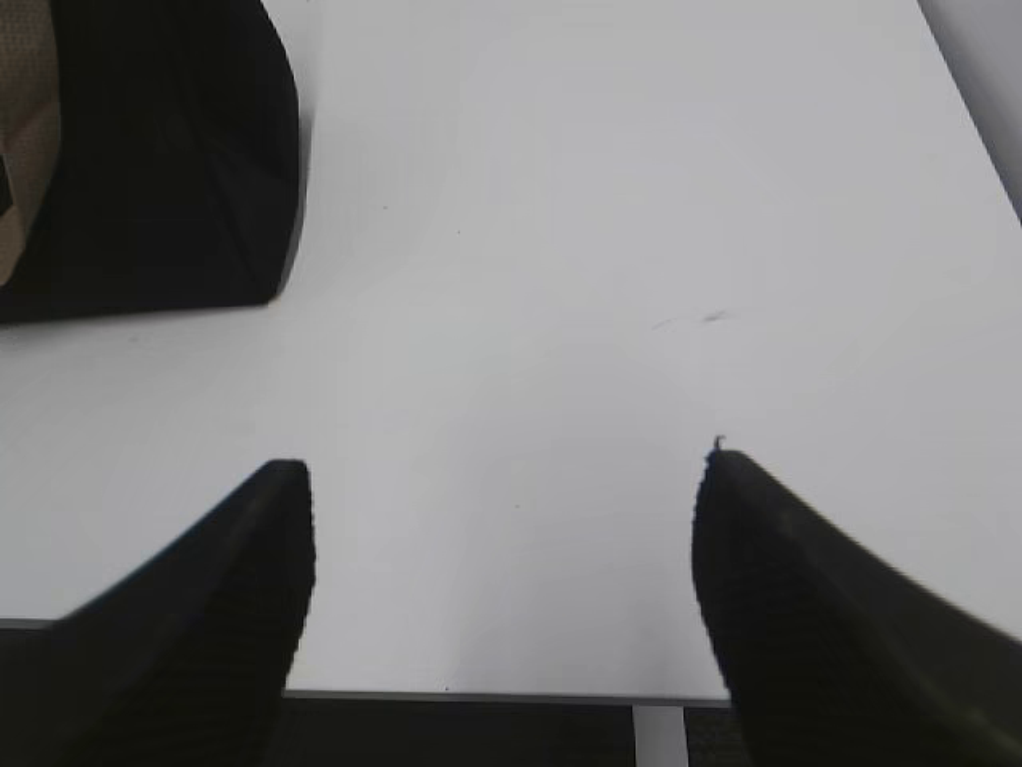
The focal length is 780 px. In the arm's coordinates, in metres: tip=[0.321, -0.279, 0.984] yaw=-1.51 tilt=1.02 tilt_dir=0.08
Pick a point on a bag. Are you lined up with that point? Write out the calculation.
Bag: pixel (168, 211)
Going straight down, the gripper lands at: (509, 735)
Gap right in the picture ≈ -0.154 m
Gap up in the picture ≈ 0.213 m
Picture right, in the arm's axes = (cos(yaw), sin(yaw)) = (cos(-1.51), sin(-1.51)) = (0.061, -0.998)
Picture up, in the arm's axes = (-sin(yaw), cos(yaw)) = (0.998, 0.061)
Move = gap right * picture right + gap up * picture up = -0.154 * (0.061, -0.998) + 0.213 * (0.998, 0.061) = (0.203, 0.167) m
New position = tip + move = (0.321, -0.279) + (0.203, 0.167) = (0.524, -0.112) m
Length of the move = sqrt(0.203^2 + 0.167^2) = 0.263 m
Lined up (within 0.02 m)? 0.263 >= 0.02, so no
